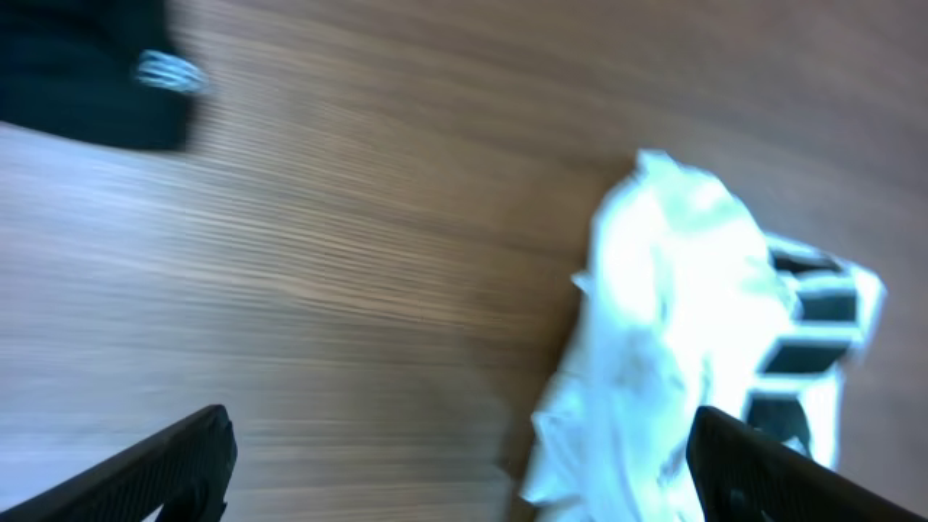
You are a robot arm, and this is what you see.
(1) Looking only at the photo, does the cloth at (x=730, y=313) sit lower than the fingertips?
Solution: No.
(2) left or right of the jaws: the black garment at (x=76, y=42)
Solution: Left.
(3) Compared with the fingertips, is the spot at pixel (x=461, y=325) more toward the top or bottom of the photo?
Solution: Top.
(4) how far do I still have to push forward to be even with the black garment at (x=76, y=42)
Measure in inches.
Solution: 5.0in.
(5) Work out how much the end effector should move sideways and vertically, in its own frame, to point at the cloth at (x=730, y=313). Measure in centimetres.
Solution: Right 12.8cm and down 4.8cm.
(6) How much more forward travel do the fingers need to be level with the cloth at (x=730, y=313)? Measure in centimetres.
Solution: 12.0cm.
